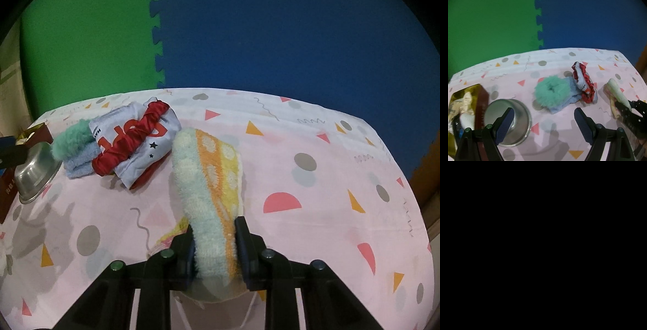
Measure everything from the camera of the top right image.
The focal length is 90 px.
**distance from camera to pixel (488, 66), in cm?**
Depth: 32.2 centimetres.

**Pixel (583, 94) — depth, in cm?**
The depth is 18.6 centimetres.

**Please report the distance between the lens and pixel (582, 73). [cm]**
The camera is 21.9 centimetres from pixel (582, 73).

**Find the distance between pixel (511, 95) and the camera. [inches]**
Depth: 8.9 inches.

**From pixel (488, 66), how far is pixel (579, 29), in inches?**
Straight line: 17.8 inches.

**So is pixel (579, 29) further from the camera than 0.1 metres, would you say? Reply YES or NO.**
YES.

